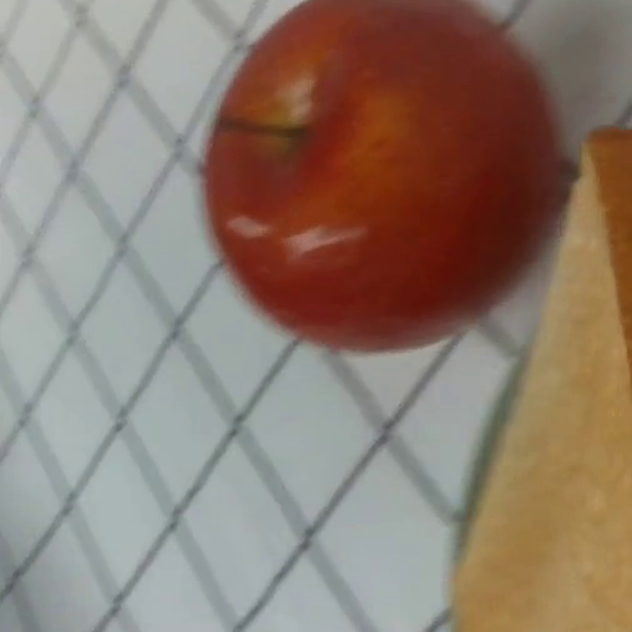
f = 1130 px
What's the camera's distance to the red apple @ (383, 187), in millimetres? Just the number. 232
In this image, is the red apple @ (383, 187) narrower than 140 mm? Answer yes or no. yes
